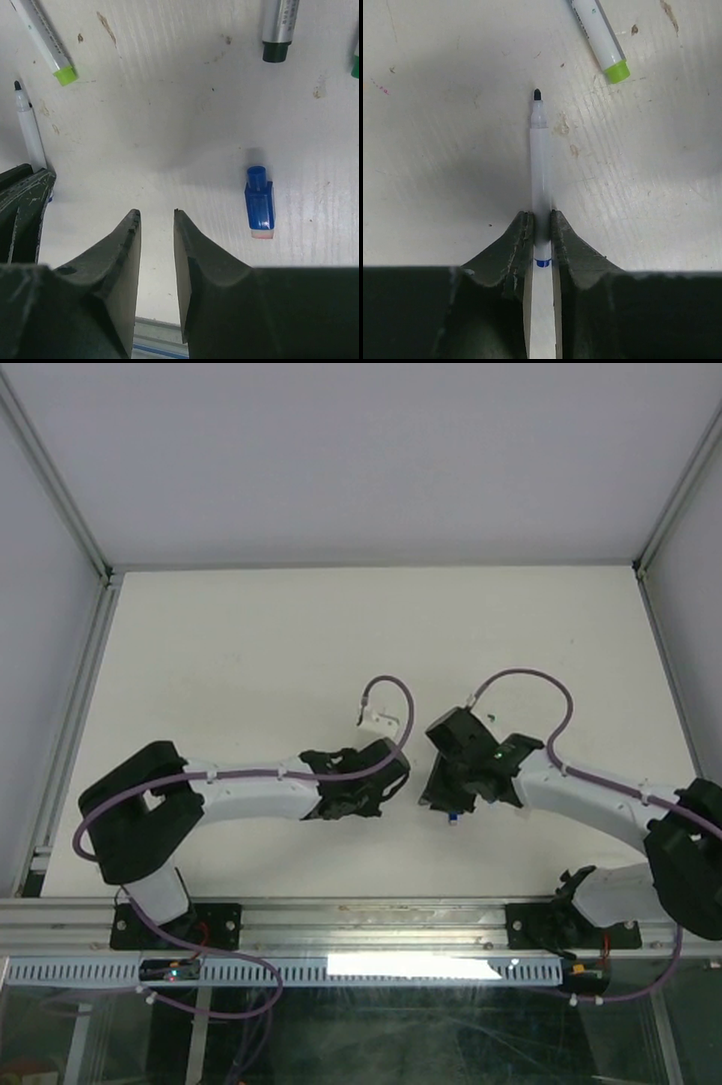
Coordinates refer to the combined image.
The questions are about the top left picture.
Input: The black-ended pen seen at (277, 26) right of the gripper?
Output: yes
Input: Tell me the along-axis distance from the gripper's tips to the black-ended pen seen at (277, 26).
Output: about 28 mm
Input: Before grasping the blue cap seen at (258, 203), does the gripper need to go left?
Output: no
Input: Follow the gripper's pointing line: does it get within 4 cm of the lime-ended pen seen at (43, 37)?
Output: no
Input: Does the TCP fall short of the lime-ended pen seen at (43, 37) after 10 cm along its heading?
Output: no
